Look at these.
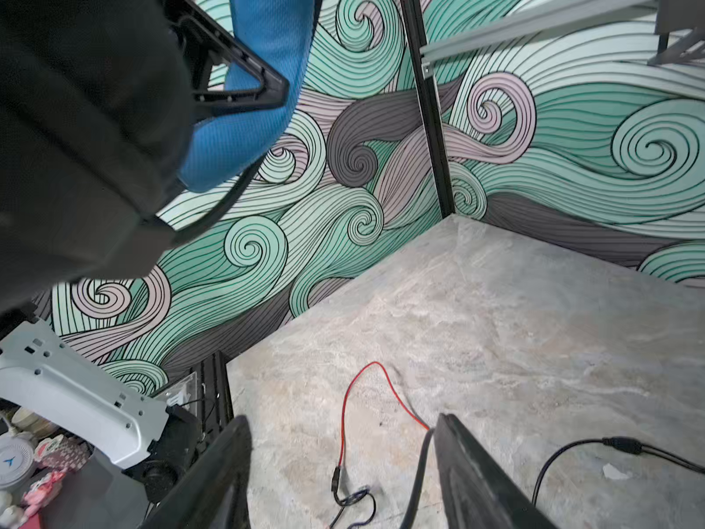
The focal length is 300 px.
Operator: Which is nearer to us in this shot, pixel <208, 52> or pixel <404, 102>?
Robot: Pixel <208, 52>
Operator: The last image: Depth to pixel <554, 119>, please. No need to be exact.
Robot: 54 cm
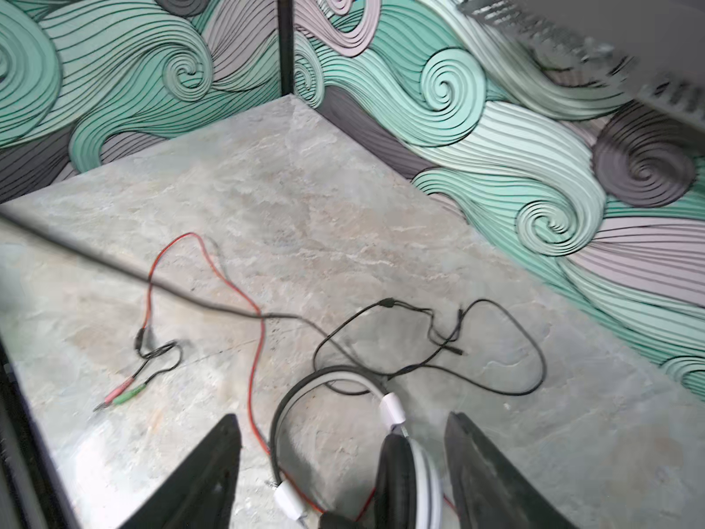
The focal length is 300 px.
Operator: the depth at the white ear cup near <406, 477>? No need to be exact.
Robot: 29 cm
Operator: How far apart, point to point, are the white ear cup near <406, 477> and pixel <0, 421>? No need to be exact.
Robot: 47 cm
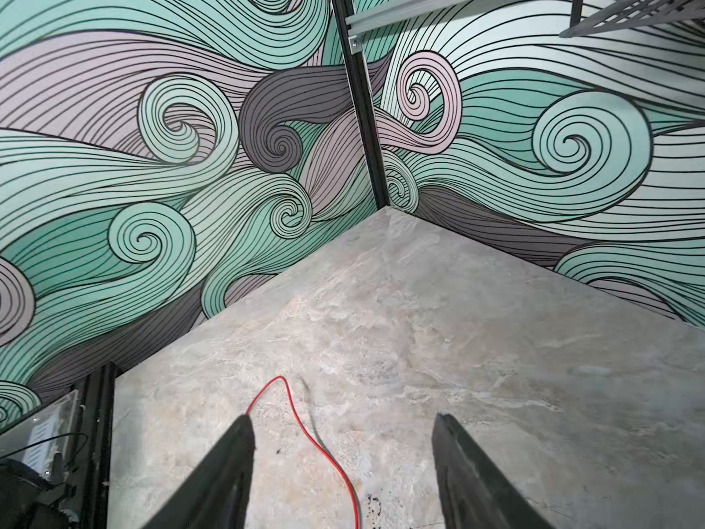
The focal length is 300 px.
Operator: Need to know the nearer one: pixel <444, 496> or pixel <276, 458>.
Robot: Pixel <444, 496>
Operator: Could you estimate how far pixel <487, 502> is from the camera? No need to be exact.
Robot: 6 cm
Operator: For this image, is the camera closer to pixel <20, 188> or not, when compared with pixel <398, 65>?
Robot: Yes
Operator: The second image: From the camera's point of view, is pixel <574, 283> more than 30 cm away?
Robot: Yes
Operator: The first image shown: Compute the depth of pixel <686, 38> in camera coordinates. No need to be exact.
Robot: 28 cm
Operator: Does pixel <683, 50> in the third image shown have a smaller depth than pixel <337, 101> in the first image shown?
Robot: Yes
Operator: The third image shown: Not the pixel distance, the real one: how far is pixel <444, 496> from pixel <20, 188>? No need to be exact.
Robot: 68 cm
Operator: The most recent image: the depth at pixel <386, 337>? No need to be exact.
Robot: 49 cm
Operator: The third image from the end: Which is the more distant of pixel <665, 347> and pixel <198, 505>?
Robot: Pixel <665, 347>
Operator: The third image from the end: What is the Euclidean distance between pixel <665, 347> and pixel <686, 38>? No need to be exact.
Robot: 35 cm
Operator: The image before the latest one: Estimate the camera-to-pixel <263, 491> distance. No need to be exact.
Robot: 35 cm
